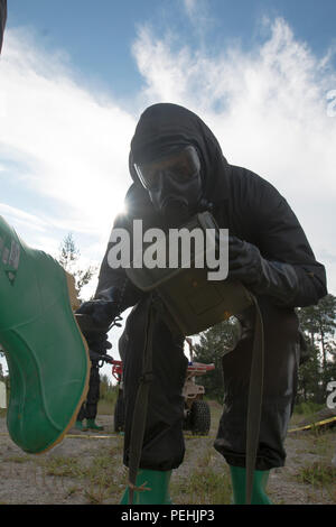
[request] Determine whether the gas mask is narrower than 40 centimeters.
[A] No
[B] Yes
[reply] B
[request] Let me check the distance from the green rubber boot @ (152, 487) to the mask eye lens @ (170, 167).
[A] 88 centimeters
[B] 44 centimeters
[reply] A
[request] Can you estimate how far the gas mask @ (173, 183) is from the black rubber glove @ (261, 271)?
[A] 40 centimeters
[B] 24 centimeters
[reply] A
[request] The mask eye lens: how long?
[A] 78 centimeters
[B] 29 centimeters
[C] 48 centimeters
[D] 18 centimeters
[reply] D
